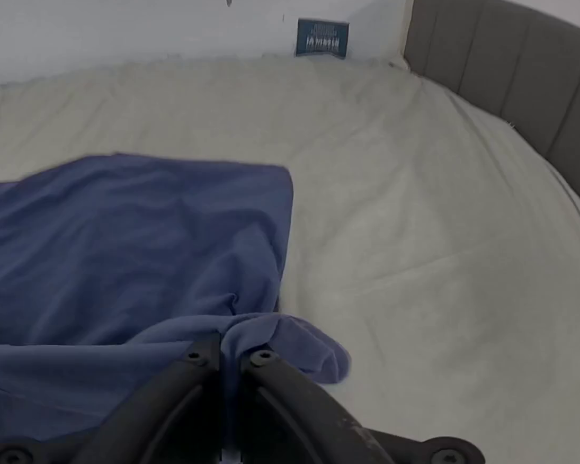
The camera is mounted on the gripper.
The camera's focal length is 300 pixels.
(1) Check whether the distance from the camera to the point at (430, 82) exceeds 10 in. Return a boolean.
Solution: true
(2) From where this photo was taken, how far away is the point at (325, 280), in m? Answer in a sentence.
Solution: The camera is separated from the point at (325, 280) by 0.259 m.
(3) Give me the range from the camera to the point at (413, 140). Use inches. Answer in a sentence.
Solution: The range from the camera to the point at (413, 140) is 17.4 in.
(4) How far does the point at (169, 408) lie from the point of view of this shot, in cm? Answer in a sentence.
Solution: The range from the camera to the point at (169, 408) is 6.3 cm.
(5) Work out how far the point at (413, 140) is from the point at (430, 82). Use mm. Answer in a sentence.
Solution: In the real scene, the point at (413, 140) and the point at (430, 82) are separated by 391 mm, point to point.
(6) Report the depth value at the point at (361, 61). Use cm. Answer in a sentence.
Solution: Measured from the camera, the point at (361, 61) is 85.1 cm away.
